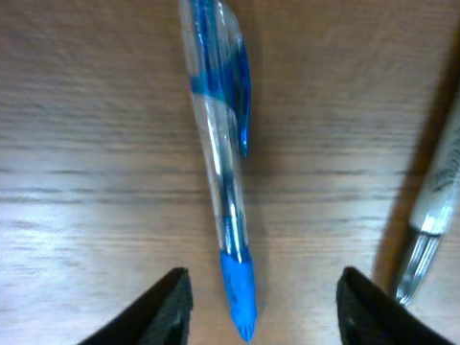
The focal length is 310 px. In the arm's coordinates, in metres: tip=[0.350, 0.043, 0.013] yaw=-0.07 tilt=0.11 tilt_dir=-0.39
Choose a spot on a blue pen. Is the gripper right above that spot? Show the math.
Blue pen: at (215, 48)
Where the gripper would land: (261, 231)
Gap right in the image: about -0.012 m
Gap up in the image: about 0.065 m
Image right, in the arm's axes = (cos(yaw), sin(yaw)) = (cos(-0.07), sin(-0.07)) = (0.998, -0.070)
Image up, in the arm's axes = (-sin(yaw), cos(yaw)) = (0.070, 0.998)
Move = gap right * image right + gap up * image up = -0.012 * (0.998, -0.070) + 0.065 * (0.070, 0.998) = (-0.007, 0.066) m
Target = tip + move = (0.350, 0.043) + (-0.007, 0.066) = (0.343, 0.109) m
Length of the move = sqrt((-0.007)^2 + 0.066^2) = 0.066 m
Lined up (within 0.02 m)? 0.066 >= 0.02, so no
